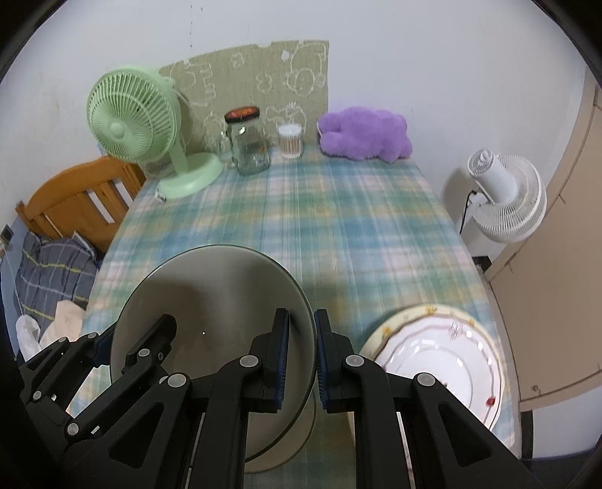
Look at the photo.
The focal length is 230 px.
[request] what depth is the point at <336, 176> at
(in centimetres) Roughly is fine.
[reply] roughly 46 centimetres
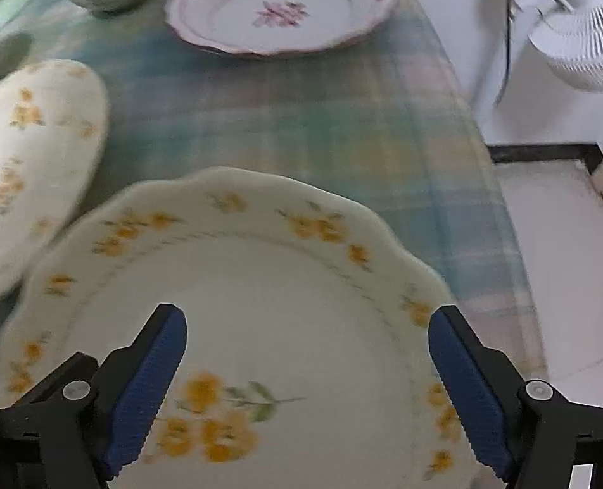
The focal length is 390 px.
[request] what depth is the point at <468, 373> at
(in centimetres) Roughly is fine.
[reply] roughly 8 centimetres
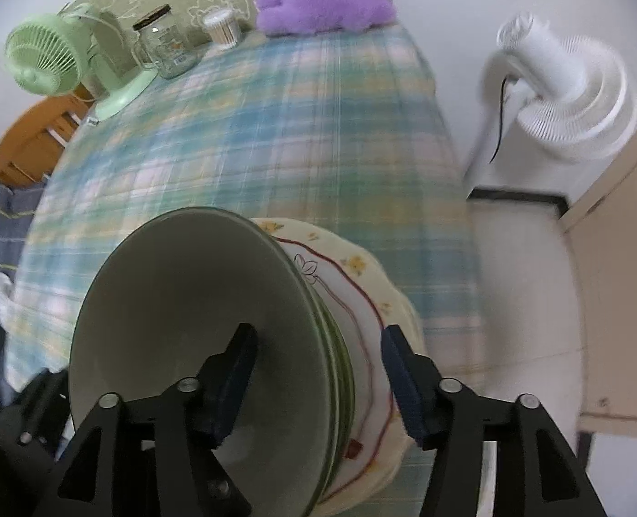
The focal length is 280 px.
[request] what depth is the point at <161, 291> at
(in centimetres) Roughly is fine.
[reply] roughly 11 centimetres
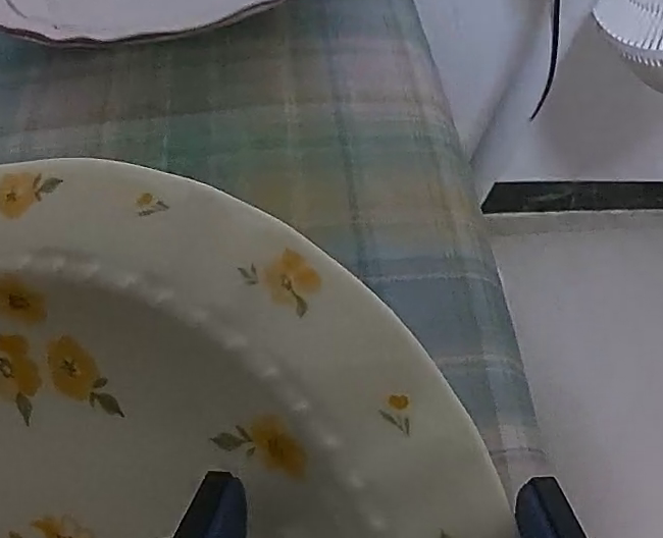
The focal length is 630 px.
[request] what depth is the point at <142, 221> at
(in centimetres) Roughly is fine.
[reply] roughly 12 centimetres
